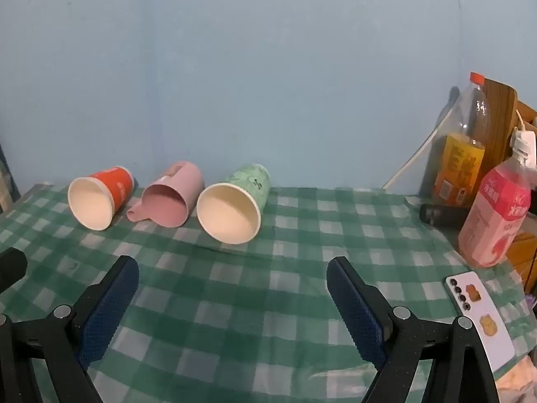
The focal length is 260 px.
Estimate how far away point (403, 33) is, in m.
0.287
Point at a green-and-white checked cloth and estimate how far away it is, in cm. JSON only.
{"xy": [233, 354], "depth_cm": 20.3}
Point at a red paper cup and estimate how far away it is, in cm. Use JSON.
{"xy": [96, 196], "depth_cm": 37.5}
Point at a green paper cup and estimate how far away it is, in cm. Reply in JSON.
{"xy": [228, 207], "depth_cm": 35.6}
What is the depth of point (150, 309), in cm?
24.5
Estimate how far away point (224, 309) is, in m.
0.249
